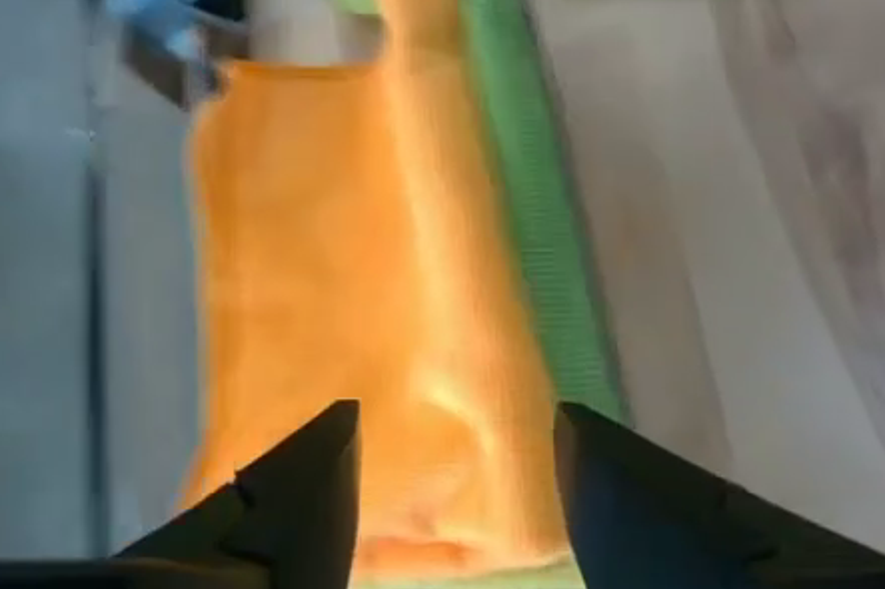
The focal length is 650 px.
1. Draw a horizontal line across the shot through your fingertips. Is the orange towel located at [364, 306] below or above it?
Above
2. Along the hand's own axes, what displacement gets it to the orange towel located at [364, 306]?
0.023 meters left, 0.022 meters down, 0.126 meters forward
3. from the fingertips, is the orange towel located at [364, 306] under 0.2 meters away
Yes
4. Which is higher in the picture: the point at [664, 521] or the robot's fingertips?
The robot's fingertips
